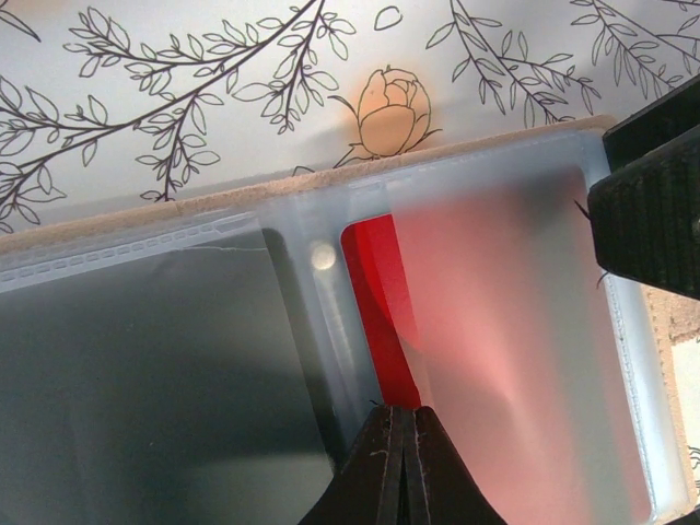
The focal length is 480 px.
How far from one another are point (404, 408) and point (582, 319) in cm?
4.5

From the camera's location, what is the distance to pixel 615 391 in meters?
0.103

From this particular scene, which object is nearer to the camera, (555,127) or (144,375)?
(144,375)

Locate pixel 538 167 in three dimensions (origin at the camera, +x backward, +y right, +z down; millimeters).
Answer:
(-100, 41, -21)

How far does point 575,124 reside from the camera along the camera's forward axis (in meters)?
0.108

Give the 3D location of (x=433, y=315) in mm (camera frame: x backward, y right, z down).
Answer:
(-93, 17, 11)

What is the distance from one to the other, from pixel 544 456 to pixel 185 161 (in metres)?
0.095

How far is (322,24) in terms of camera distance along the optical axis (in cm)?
9.5

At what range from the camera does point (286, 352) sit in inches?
3.33

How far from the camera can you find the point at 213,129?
91mm

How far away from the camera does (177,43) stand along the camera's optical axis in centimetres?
8.9

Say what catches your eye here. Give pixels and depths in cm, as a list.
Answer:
- red credit card (373, 296): 9.1 cm
- card holder (203, 201): 8.8 cm

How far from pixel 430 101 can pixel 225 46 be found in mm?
42

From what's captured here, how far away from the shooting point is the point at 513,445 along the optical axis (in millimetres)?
97

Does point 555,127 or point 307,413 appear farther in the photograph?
point 555,127

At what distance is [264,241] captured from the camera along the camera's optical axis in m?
0.084

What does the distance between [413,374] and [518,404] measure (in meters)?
0.025
